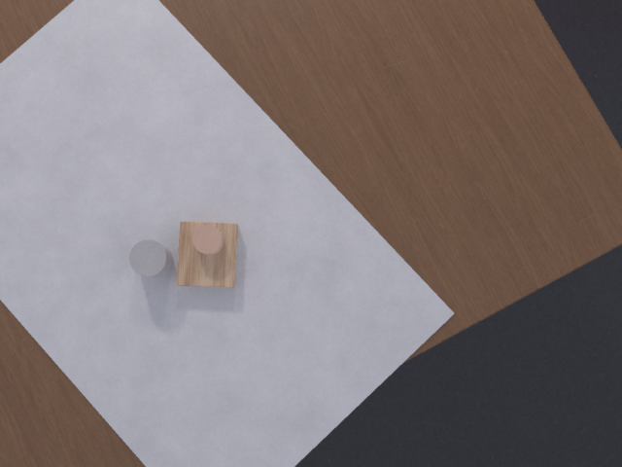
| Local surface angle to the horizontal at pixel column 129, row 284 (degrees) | 0° |
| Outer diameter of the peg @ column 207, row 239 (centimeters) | 3.7 cm |
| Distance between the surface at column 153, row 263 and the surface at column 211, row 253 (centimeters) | 7.4 cm |
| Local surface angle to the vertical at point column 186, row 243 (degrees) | 90° |
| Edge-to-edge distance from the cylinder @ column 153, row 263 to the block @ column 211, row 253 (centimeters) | 1.0 cm |
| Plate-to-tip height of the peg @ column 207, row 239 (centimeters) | 2.1 cm |
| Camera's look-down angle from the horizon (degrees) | 84° |
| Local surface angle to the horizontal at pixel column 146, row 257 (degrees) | 0° |
